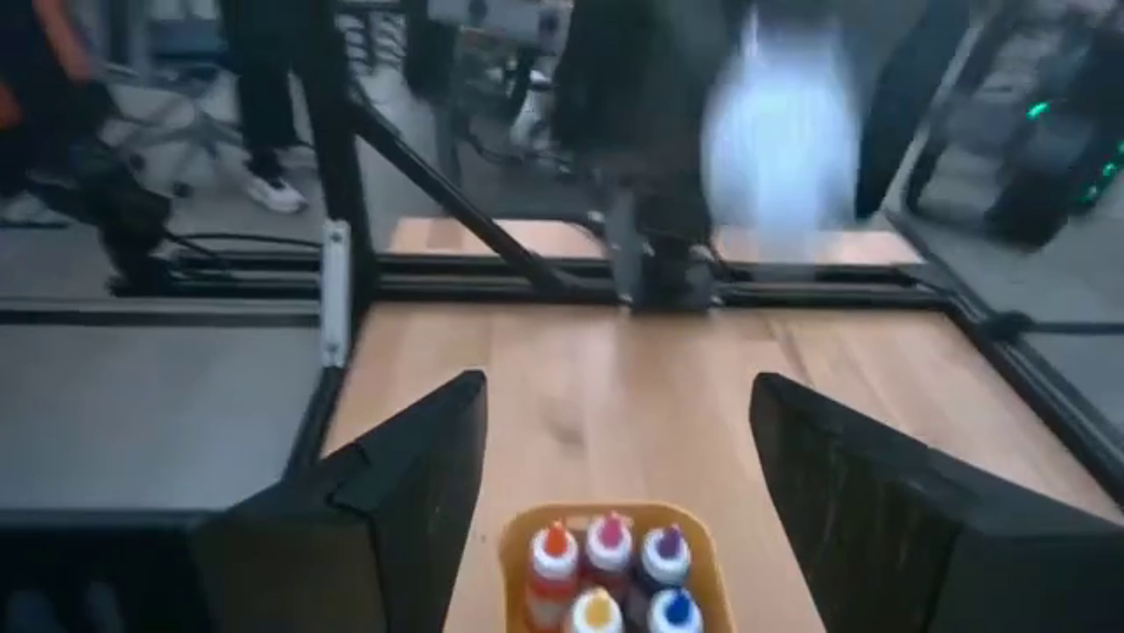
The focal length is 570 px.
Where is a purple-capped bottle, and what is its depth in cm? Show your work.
Location: (661, 572)
Endpoints: (632, 568), (680, 586)
Apparent span = √((680 - 632)² + (586 - 568)²) = 51 px
Physical span ≈ 3.1 cm
Distance from the camera = focal length · physical span / apparent span = 570 · 3.1 / 51 = 34.6 cm
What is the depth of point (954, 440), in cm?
56.8
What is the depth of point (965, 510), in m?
0.061
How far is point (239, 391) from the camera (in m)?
0.616
